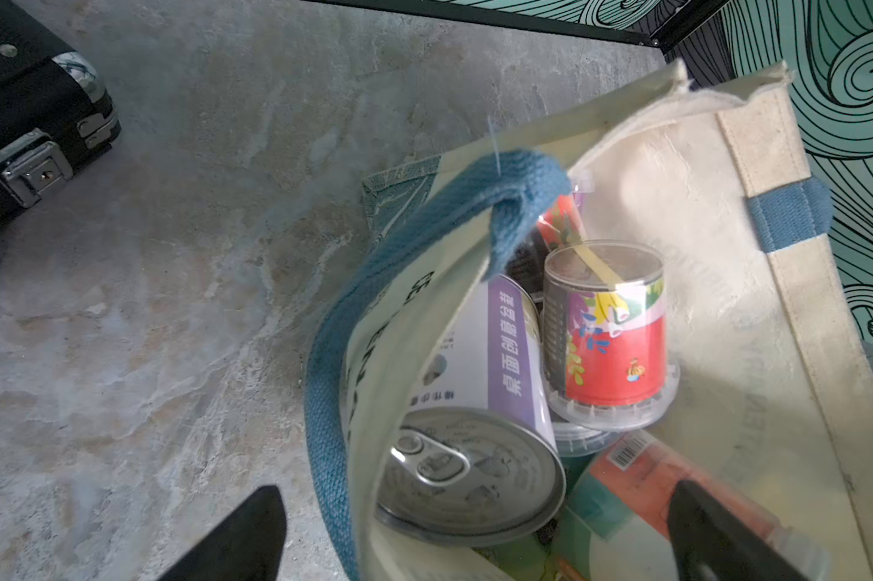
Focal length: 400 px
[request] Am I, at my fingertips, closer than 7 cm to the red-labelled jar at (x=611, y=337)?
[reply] no
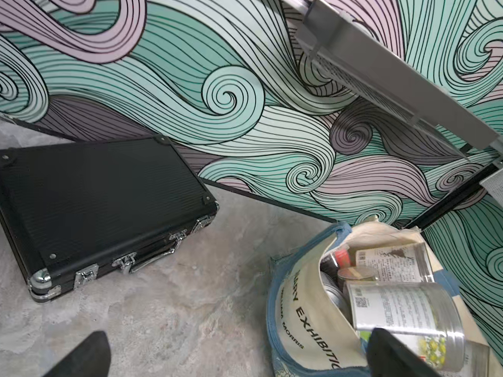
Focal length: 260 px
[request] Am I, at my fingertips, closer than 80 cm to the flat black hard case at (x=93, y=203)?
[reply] yes
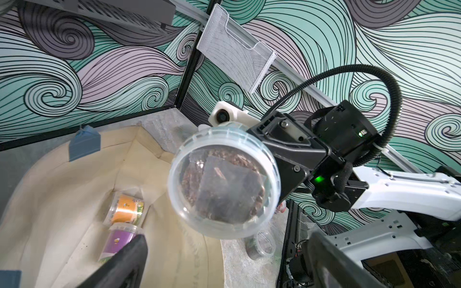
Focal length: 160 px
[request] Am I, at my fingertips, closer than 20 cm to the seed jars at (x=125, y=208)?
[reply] no
